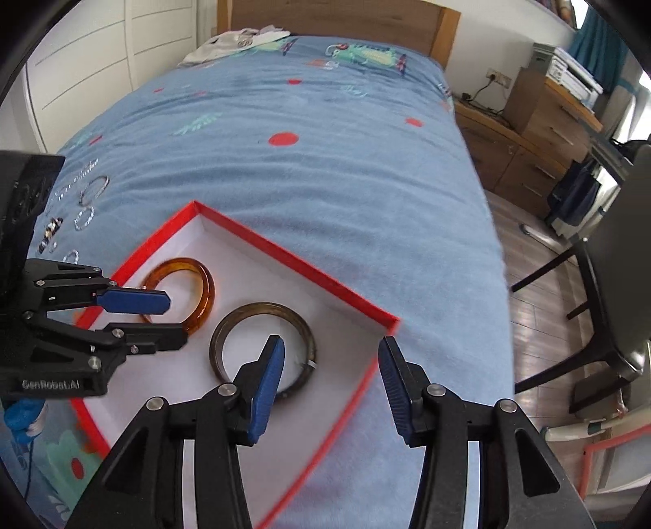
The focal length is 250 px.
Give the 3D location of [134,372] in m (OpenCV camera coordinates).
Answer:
(-0.158, 0.076, 0.145)

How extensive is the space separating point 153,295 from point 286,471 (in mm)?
151

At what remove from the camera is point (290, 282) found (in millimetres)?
192

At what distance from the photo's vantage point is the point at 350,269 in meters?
0.211

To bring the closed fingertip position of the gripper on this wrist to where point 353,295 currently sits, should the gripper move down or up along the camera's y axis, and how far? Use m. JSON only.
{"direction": "up", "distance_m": 0.025}

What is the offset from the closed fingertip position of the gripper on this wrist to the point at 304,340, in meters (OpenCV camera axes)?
(-0.020, 0.007, 0.042)

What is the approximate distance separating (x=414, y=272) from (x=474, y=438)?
171 mm

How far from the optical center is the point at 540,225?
3.833 ft

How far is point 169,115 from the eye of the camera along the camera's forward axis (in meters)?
0.386

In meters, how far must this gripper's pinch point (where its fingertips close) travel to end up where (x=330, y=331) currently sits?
0.049

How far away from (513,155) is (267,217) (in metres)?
1.457

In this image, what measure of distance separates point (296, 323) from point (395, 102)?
24.57 inches

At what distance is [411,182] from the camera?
29.8cm

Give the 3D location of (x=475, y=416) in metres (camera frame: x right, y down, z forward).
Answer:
(0.047, 0.045, 0.063)

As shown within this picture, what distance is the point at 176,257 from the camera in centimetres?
19.3

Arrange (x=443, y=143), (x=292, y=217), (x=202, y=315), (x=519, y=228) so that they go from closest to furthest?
(x=202, y=315)
(x=292, y=217)
(x=443, y=143)
(x=519, y=228)

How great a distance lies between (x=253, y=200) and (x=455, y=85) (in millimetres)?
1631

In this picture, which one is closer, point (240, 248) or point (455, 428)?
point (455, 428)

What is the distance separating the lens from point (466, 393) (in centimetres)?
16.5

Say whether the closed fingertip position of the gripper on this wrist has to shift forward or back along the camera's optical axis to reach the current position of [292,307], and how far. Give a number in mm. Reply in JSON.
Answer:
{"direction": "forward", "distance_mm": 58}

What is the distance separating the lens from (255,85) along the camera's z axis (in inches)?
19.56

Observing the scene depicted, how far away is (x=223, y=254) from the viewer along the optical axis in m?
0.207

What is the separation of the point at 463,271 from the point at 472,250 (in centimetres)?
4.3

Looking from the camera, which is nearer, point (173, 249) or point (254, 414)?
point (254, 414)

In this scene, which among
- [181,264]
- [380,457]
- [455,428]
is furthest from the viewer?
[181,264]

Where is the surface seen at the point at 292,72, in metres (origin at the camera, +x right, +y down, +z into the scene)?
(-0.124, -0.655, 0.597)

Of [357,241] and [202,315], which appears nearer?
[202,315]
